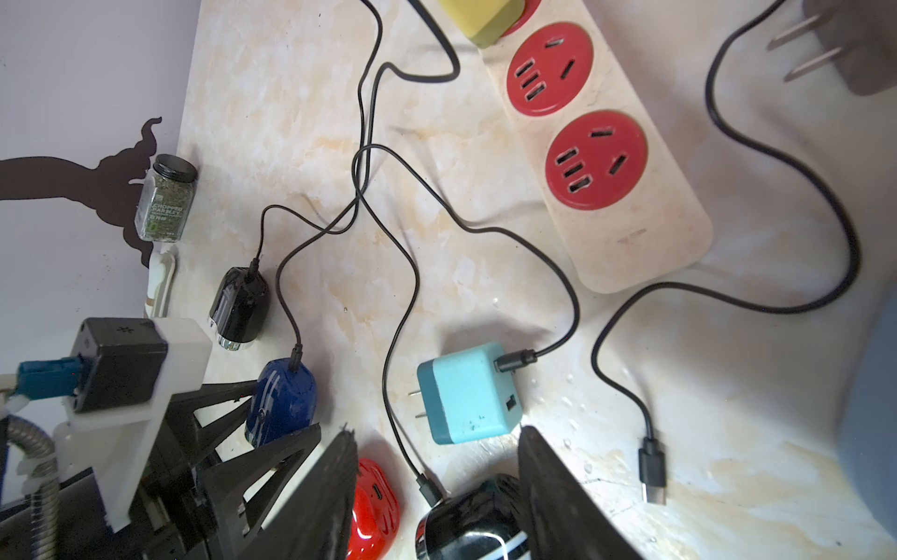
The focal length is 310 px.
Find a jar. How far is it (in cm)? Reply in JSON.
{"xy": [165, 203], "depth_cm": 41.1}
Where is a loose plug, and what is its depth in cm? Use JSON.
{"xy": [650, 466], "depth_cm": 13.3}
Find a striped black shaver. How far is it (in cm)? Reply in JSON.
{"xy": [466, 534], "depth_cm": 15.2}
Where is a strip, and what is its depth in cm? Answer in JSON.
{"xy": [631, 232], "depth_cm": 12.0}
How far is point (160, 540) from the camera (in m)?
0.160
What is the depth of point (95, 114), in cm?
44.7
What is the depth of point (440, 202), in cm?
20.2
